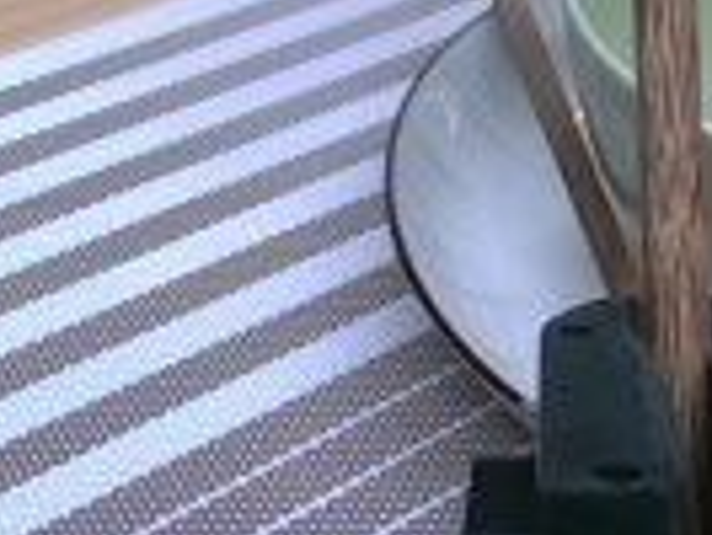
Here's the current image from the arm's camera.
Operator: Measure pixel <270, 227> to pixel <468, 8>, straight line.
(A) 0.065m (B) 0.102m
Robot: (B) 0.102m
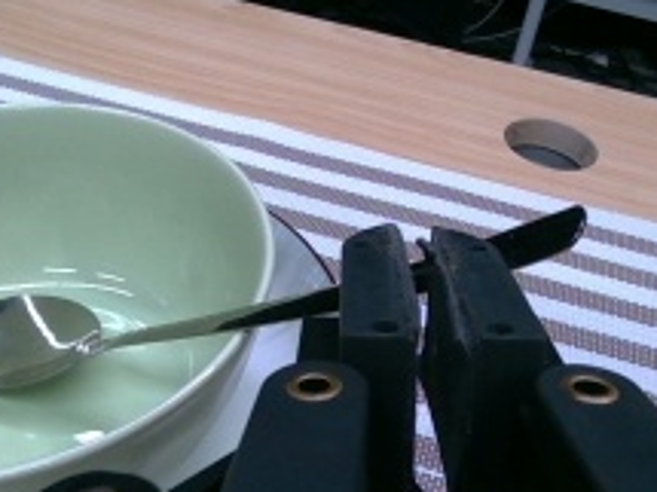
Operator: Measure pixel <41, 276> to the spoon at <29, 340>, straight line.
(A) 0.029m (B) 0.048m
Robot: (A) 0.029m
